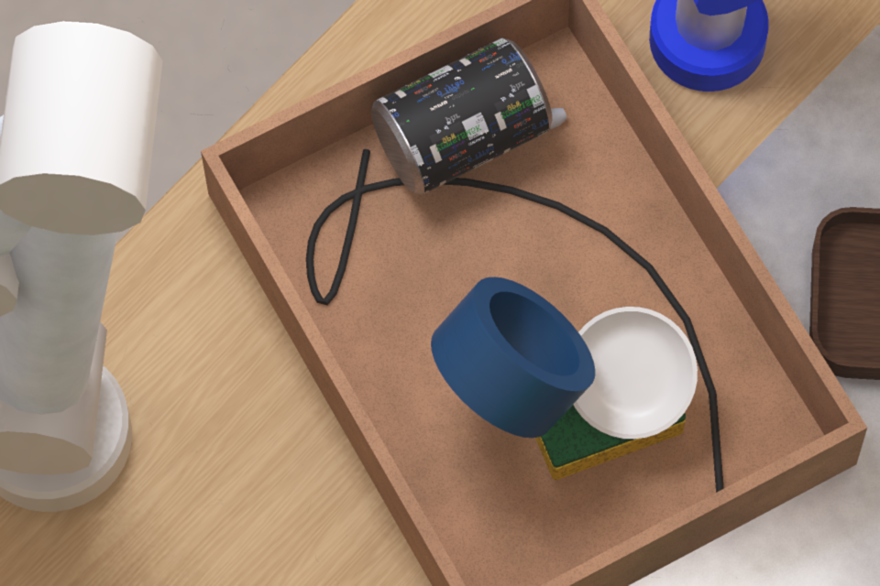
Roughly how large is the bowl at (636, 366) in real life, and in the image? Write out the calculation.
Real size ≈ 8.9 cm
Endpoints: (631, 437), (641, 308)
Size in the image = √((641 - 631)² + (437 - 308)²) = 129 px
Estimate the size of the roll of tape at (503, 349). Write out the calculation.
Real size ≈ 10.1 cm
Endpoints: (457, 306), (567, 409)
Size in the image = √((567 - 457)² + (409 - 306)²) = 151 px
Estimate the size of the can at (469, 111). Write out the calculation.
Real size ≈ 12.1 cm
Endpoints: (386, 153), (538, 77)
Size in the image = √((538 - 386)² + (153 - 77)²) = 170 px
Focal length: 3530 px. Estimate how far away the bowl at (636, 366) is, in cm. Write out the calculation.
Depth = focal length · real size / size in the image = 3530 · 8.9 / 129 = 243.5 cm
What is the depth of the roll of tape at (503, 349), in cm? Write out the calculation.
Depth = focal length · real size / size in the image = 3530 · 10.1 / 151 = 236.1 cm
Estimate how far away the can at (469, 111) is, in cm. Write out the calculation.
Depth = focal length · real size / size in the image = 3530 · 12.1 / 170 = 251.3 cm
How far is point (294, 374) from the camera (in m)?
2.481
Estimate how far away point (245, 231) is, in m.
2.446
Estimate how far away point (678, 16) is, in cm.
252.4
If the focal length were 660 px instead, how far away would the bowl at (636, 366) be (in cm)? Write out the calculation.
Depth = focal length · real size / size in the image = 660 · 8.9 / 129 = 45.5 cm
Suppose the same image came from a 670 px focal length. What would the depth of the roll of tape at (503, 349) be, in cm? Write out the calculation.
Depth = focal length · real size / size in the image = 670 · 10.1 / 151 = 44.8 cm
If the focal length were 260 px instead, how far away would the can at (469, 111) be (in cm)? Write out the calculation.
Depth = focal length · real size / size in the image = 260 · 12.1 / 170 = 18.5 cm
